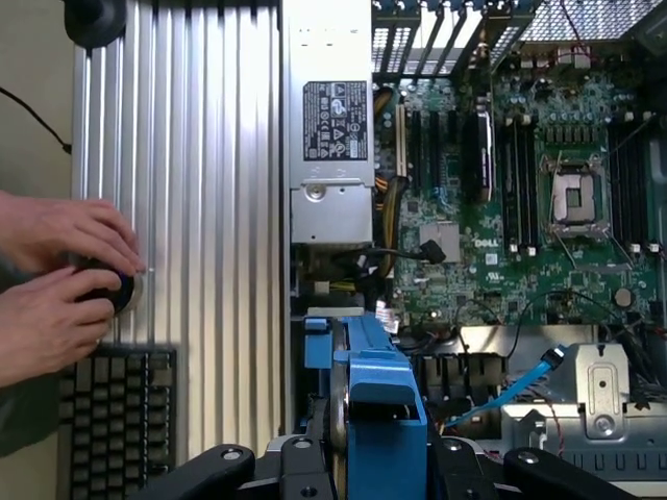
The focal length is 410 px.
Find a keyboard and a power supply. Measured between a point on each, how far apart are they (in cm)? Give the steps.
Keyboard: at (116, 417), depth ≈ 44.9 cm
Power supply: at (334, 135), depth ≈ 32.3 cm
Gap across the image ≈ 36.4 cm
Depth gap = 44.9 − 32.3 = 12.6 cm
Straight-line distance = √(gap across the image² + depth gap²) = √(36.4² + 12.6²) = 38.5 cm
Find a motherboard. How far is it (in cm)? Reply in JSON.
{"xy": [491, 270], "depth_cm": 46.5}
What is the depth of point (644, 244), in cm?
45.3
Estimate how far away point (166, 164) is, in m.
0.500
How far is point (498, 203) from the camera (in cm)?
47.0
